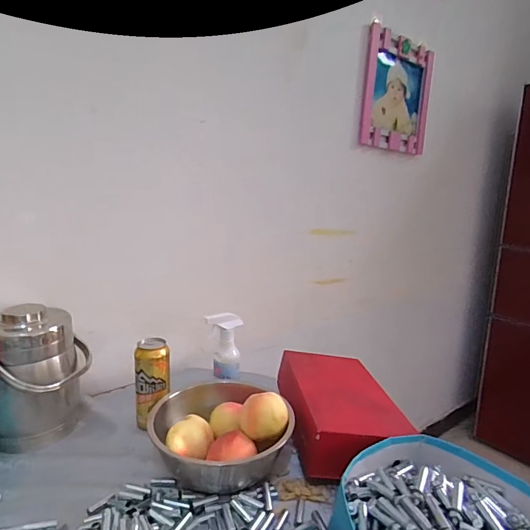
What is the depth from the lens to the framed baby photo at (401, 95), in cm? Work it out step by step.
Edges: (404, 35), (391, 151)
True size across the view ≈ 39.7 cm
Size in the image = √((404 - 391)² + (151 - 35)²) = 117 px
Focal length ≈ 400 px
Distance from the camera = focal length · true size / size in the image = 400 · 39.7 / 117 = 135.7 cm
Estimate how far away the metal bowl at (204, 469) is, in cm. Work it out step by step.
Edges: (147, 429), (294, 429)
True size across the view ≈ 24.5 cm
Size in the image = 294 - 147 = 147 px
Distance from the camera = focal length · true size / size in the image = 400 · 24.5 / 147 = 66.7 cm
